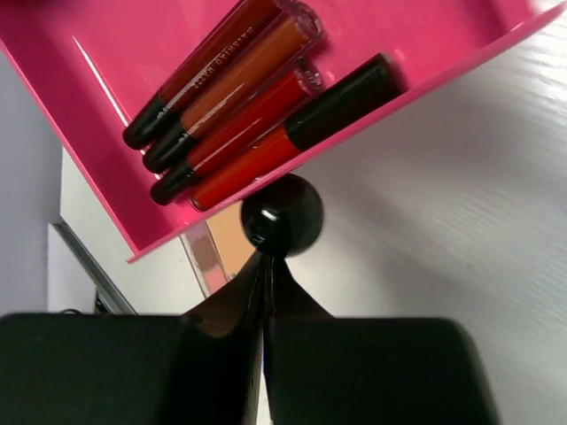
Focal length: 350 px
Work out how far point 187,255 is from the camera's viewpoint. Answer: 36.2 centimeters
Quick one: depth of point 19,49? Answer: 16.0 centimeters
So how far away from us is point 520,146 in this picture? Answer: 16.7 centimeters
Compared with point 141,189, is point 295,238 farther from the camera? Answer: No
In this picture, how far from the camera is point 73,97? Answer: 17.1 centimeters
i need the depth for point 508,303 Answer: 18.0 centimeters
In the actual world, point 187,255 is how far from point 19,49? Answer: 23.5 centimeters
